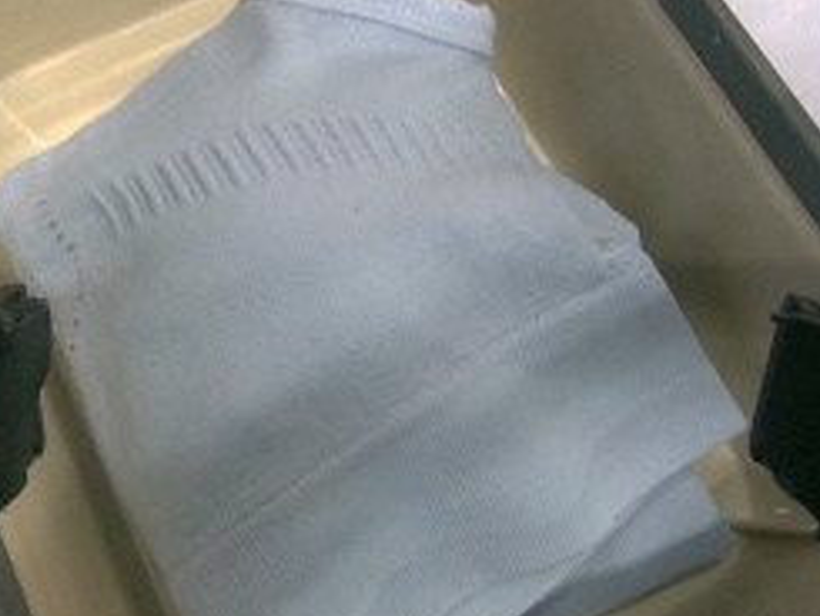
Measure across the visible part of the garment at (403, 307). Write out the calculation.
Actual size ≈ 14.5 cm
Edges: (102, 454), (607, 208)
Size in the image = √((607 − 102)² + (454 − 208)²) = 562 px
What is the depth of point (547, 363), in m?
0.180
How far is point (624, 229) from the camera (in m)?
0.196
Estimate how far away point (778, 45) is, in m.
0.268
